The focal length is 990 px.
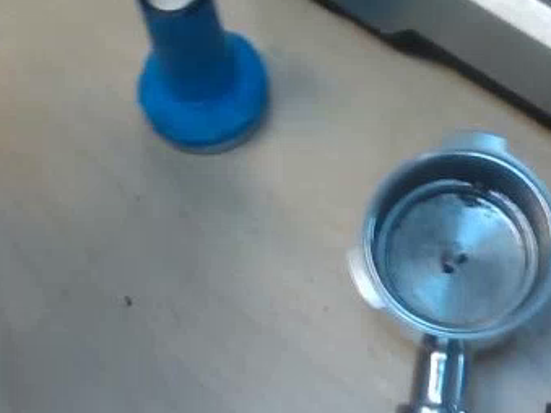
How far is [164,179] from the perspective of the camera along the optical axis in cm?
38.4

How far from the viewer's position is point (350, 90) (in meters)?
0.394

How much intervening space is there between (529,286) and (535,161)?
8.6 centimetres

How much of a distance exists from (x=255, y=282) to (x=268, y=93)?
0.079m

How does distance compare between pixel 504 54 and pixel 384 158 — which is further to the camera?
pixel 384 158

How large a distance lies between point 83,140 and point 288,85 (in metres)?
0.084

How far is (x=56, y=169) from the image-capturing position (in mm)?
389

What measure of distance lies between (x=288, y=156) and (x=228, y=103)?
0.102 ft

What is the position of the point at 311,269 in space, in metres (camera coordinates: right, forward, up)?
(0.013, 0.364, -0.023)

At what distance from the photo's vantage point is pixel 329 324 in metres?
0.354

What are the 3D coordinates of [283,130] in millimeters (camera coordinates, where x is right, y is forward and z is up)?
(3, 388, 29)

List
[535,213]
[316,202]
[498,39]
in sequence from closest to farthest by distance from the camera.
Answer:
1. [535,213]
2. [498,39]
3. [316,202]

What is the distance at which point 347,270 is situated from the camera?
1.189 ft

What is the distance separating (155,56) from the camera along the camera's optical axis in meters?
0.380

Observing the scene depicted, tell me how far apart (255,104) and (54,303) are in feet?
0.348

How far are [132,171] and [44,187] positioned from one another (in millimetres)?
35

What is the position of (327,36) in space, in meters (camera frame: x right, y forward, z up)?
(0.021, 0.405, 0.068)

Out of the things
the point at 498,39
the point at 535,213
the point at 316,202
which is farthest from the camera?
the point at 316,202

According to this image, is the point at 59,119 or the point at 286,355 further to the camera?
the point at 59,119

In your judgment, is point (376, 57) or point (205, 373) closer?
point (205, 373)

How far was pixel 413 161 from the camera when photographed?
11.91 inches

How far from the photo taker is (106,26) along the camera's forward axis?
41.5cm

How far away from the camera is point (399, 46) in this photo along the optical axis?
40.0 cm
